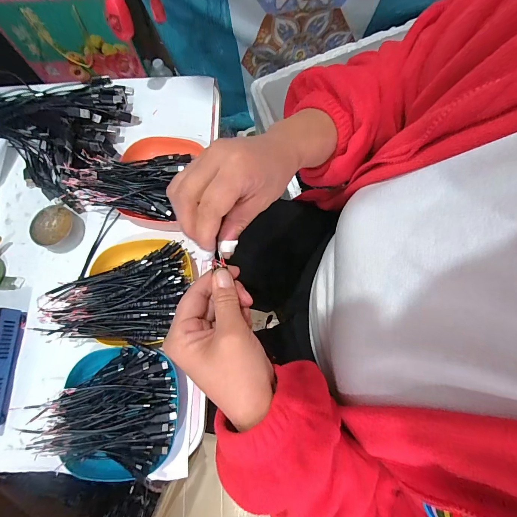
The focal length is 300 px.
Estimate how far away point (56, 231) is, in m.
0.42
